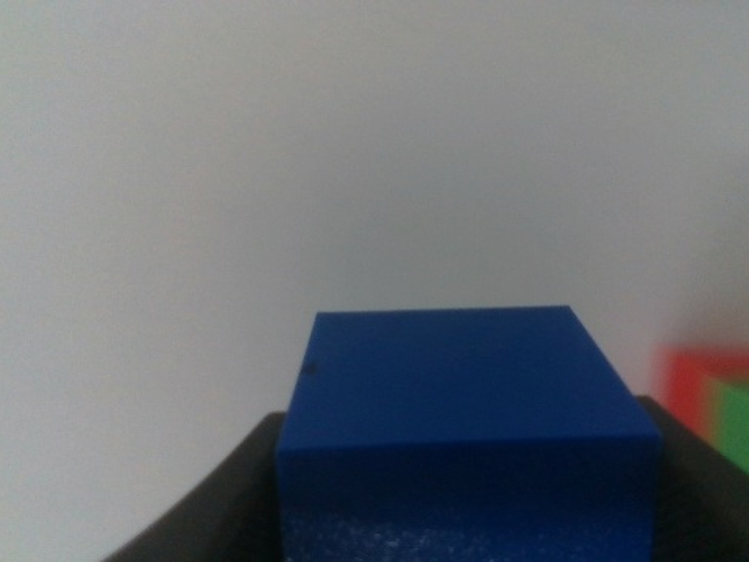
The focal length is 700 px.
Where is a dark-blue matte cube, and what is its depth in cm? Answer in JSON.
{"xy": [470, 439], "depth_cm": 10.5}
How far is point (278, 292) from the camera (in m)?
0.30
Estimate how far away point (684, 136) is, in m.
0.31
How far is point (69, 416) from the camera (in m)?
0.29
